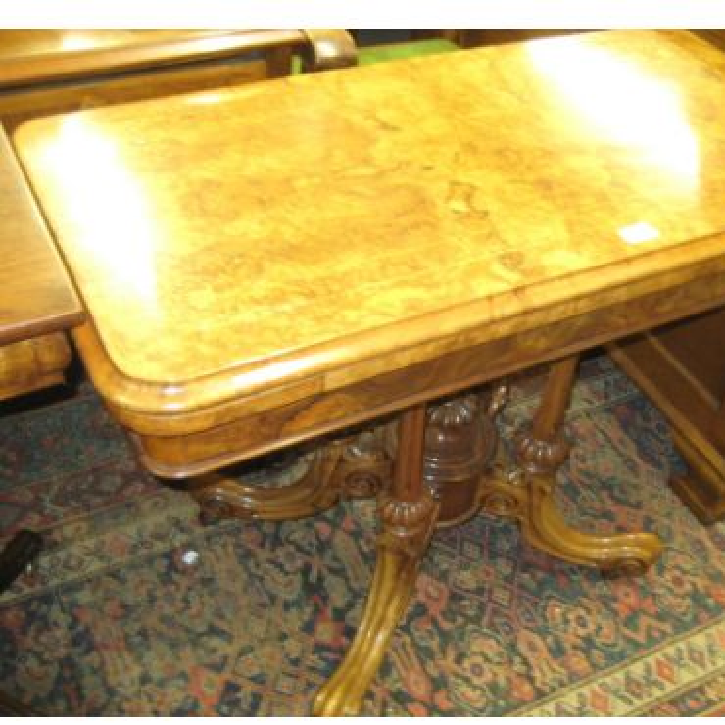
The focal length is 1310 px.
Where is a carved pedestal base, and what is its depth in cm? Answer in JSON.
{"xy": [430, 502], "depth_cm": 184.0}
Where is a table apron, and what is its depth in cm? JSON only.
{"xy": [457, 371], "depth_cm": 142.7}
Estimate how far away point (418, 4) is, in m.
1.80
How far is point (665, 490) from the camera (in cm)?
218.7
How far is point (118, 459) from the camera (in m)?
2.12
